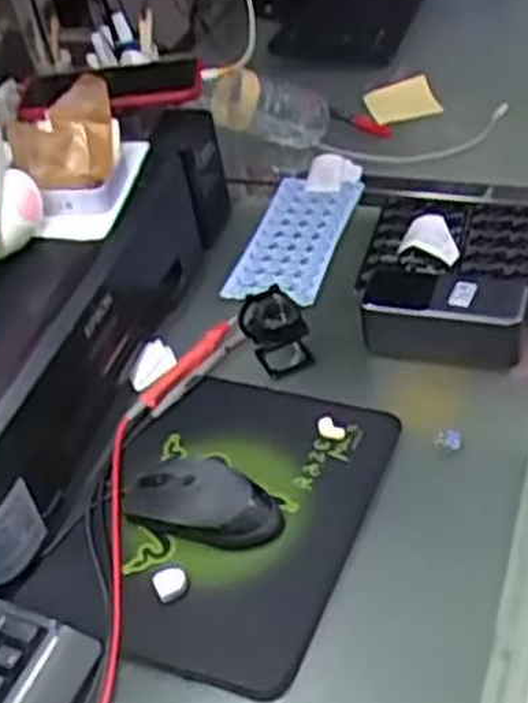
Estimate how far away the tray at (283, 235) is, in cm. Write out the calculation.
Opposite edges: (221, 296), (362, 182)
Actual size ≈ 17.6 cm
Size in the image = √((362 - 221)² + (296 - 182)²) = 181 px
Focal length ≈ 950 px
Depth = focal length × actual size / size in the image = 950 × 17.6 / 181 = 92.4 cm
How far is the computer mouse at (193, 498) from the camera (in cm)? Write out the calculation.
Opposite edges: (125, 487), (283, 528)
Actual size ≈ 11.5 cm
Size in the image = √((283 - 125)² + (528 - 487)²) = 163 px
Depth = focal length × actual size / size in the image = 950 × 11.5 / 163 = 67.0 cm
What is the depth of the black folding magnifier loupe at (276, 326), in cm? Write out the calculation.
Opposite edges: (258, 292), (292, 372)
Actual size ≈ 7.2 cm
Size in the image = √((292 - 258)² + (372 - 292)²) = 87 px
Depth = focal length × actual size / size in the image = 950 × 7.2 / 87 = 78.6 cm
